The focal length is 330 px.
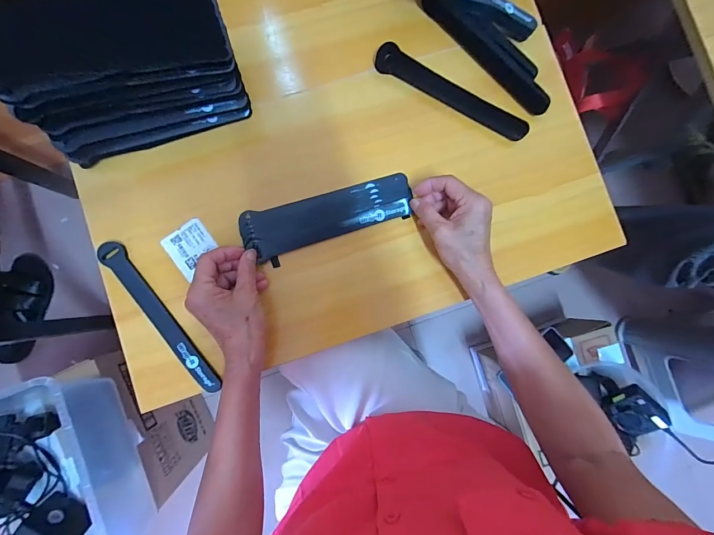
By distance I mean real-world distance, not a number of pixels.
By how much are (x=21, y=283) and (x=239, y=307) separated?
0.960m

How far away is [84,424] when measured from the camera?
54.5 cm

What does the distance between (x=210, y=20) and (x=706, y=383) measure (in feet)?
4.446

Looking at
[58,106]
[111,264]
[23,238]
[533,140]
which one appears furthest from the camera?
[23,238]

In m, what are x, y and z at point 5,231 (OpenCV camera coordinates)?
(-0.932, -0.096, 0.874)

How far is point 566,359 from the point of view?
28.32 inches

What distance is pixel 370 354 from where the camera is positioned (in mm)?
401

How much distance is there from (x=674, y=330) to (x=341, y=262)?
1077 mm

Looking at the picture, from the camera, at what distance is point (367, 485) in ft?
1.092

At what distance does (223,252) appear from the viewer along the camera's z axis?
340mm

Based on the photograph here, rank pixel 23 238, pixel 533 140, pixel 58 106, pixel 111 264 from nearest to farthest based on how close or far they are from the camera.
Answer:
1. pixel 58 106
2. pixel 111 264
3. pixel 533 140
4. pixel 23 238

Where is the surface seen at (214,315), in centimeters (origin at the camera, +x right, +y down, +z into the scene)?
(-13.5, 4.6, 31.3)

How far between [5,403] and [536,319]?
45.39 inches

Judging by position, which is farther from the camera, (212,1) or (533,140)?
(533,140)

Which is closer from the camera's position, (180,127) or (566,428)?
(566,428)

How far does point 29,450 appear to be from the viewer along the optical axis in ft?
1.718

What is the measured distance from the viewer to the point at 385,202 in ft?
1.262

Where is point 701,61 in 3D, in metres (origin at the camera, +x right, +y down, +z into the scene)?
(0.460, -0.275, 0.439)

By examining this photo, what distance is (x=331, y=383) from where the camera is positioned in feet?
1.326

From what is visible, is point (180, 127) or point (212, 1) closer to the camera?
point (212, 1)

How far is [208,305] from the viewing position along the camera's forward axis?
31.2cm

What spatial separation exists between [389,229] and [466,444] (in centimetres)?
27.1

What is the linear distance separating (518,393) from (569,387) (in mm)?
47
